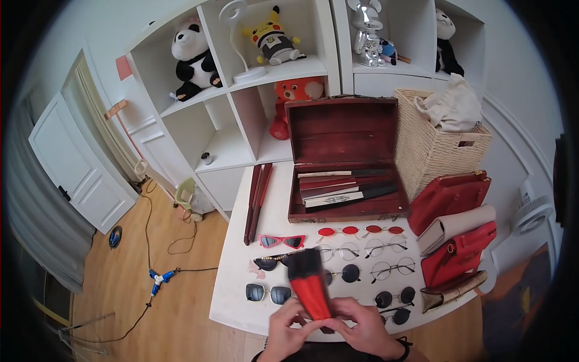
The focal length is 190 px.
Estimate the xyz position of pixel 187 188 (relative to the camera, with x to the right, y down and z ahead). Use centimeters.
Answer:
(-87.4, 7.0, 145.7)

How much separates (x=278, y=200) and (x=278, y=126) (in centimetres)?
34.4

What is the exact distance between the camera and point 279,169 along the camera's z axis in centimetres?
74.8

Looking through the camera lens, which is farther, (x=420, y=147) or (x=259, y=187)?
(x=259, y=187)

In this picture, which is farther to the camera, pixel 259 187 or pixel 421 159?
pixel 259 187

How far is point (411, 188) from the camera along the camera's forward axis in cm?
51.0

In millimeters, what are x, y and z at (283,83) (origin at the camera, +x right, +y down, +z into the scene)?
(-14, -404, 688)

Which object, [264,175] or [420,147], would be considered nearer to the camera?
[420,147]

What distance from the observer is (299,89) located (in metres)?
0.67

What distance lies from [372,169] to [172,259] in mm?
1682

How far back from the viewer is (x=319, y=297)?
6.79 inches

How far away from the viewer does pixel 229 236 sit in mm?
566

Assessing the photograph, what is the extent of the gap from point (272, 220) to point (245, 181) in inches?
8.06

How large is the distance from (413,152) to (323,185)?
32.2cm

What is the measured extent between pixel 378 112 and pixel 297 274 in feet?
2.29

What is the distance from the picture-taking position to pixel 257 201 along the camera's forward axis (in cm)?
62.4

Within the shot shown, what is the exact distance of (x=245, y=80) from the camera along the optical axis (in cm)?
56.2

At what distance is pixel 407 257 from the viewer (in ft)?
1.31

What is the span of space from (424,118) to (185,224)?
1.91 metres

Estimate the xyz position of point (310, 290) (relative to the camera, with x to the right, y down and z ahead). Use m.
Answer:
(0.023, 0.109, 0.159)

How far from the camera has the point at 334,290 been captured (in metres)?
0.41
